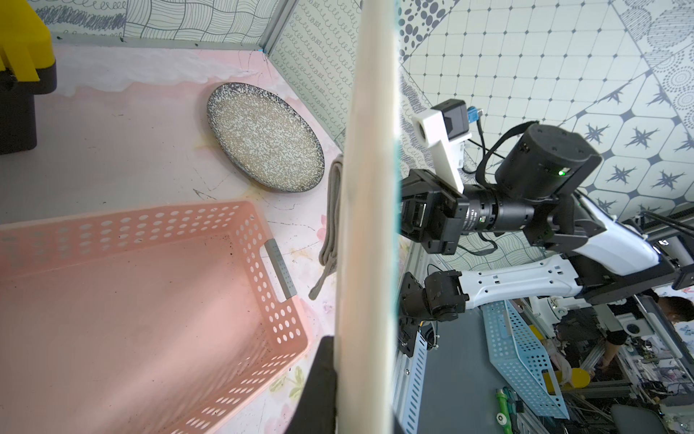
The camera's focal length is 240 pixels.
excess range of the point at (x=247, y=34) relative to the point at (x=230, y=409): 446 mm
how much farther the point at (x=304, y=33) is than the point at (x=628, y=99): 213 mm
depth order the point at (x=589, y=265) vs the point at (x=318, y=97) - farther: the point at (x=318, y=97)
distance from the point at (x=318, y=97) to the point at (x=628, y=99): 741 mm
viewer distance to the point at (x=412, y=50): 628 mm
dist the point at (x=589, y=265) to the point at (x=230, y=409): 576 mm
